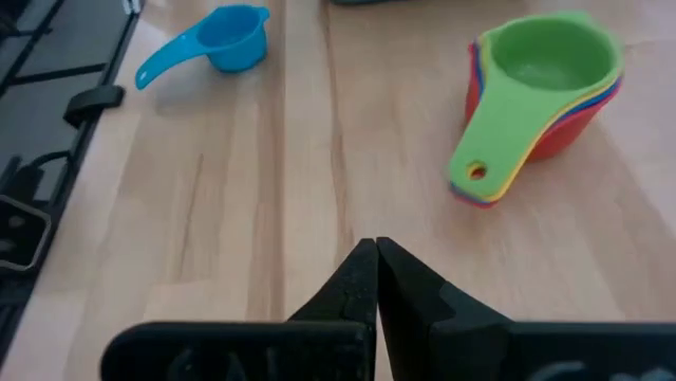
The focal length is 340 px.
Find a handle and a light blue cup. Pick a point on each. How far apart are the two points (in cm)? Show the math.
Handle: at (182, 49), depth ≈ 31.0 cm
Light blue cup: at (226, 37), depth ≈ 33.6 cm
Offset across the image ≈ 3.9 cm
Depth offset = 33.6 - 31.0 = 2.6 cm
Straight-line distance = sqrt(offset across the image^2 + depth offset^2) = sqrt(3.9^2 + 2.6^2) = 4.7 cm
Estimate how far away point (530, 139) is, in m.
0.180
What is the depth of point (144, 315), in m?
0.220
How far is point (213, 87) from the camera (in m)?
0.328
